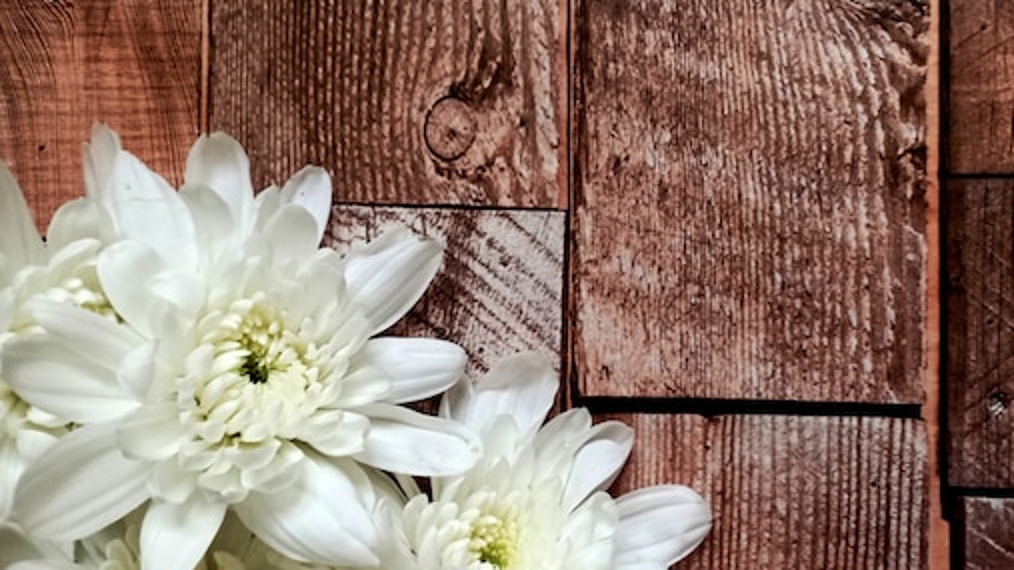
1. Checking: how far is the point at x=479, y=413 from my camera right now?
28.1cm
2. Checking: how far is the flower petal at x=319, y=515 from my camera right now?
25.9cm
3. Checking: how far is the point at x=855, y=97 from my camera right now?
29.6cm
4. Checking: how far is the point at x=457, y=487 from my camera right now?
27.1cm
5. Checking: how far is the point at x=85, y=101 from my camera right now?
29.9cm
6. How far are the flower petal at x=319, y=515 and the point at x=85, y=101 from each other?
10.4cm
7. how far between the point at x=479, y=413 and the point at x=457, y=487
1.7cm
